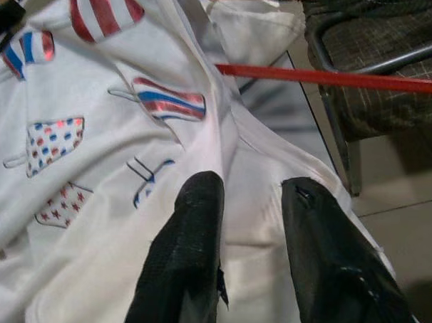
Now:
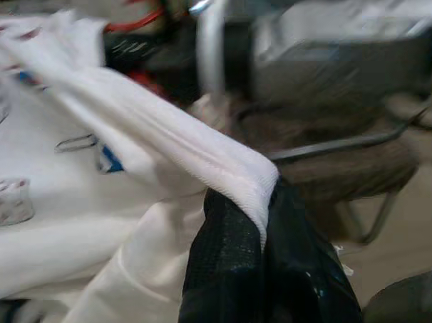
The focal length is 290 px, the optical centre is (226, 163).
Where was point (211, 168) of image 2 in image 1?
moved
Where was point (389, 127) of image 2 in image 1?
out of view
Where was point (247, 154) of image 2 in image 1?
moved
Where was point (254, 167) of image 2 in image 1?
moved
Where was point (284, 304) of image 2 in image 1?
on the gripper
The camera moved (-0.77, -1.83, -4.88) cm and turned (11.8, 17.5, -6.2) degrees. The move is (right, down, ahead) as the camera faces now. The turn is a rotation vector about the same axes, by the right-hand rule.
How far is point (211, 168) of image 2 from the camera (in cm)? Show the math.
Same point in image 1: it moved, so can't triangulate
Depth ≈ 7.7 cm
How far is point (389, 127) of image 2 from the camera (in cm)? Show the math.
Same point in image 1: out of view, so can't triangulate
Depth ≈ 83.4 cm
